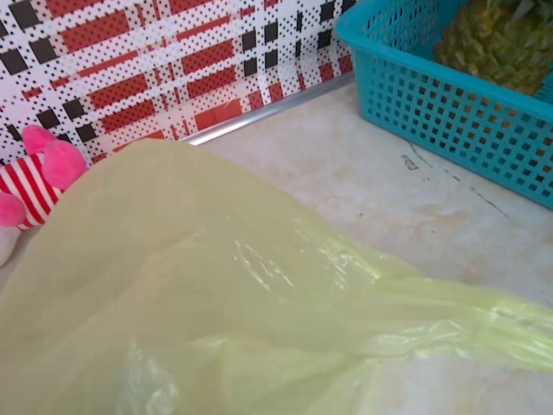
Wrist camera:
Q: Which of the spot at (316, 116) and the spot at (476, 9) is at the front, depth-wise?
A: the spot at (476, 9)
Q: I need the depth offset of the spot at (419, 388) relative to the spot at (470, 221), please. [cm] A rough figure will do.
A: -9 cm
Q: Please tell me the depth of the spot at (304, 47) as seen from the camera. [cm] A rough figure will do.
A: 52 cm
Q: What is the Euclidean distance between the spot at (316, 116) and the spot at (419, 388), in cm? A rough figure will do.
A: 31 cm
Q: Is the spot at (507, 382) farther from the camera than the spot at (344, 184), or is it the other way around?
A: the spot at (344, 184)
